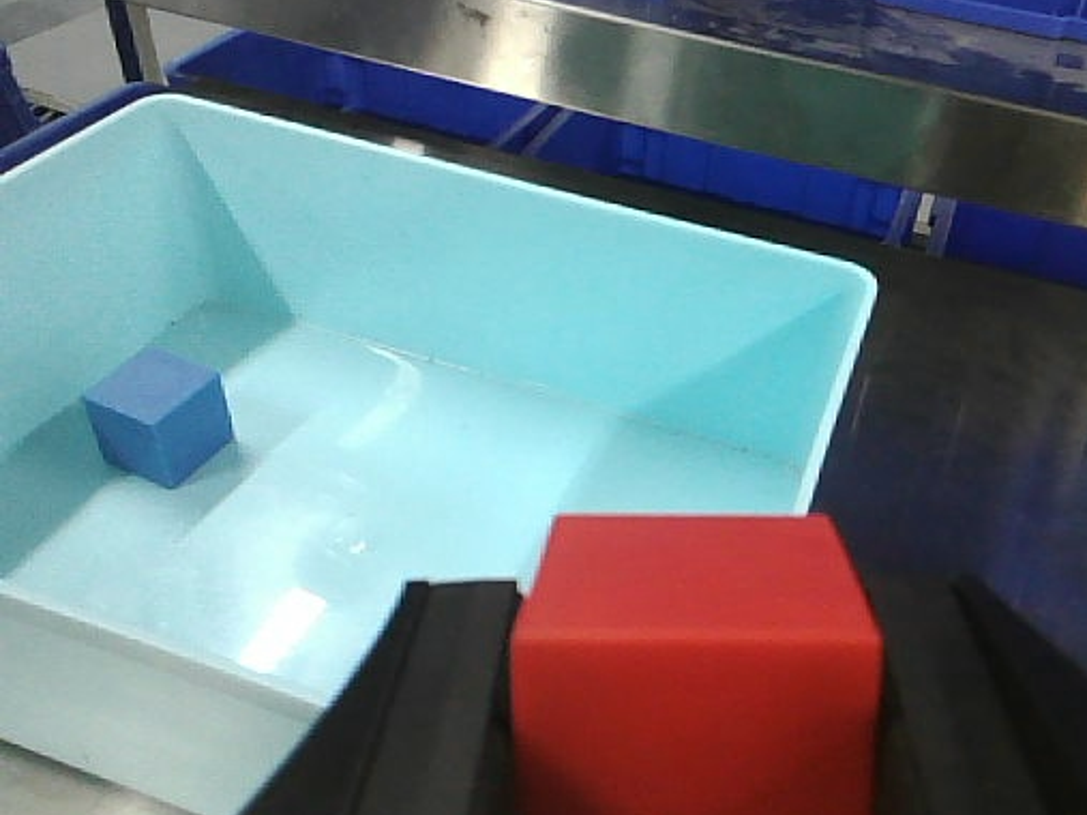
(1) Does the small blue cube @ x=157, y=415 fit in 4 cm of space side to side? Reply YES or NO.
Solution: NO
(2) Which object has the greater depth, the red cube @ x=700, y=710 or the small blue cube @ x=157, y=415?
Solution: The small blue cube
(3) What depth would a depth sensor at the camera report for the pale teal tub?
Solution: 43.2 cm
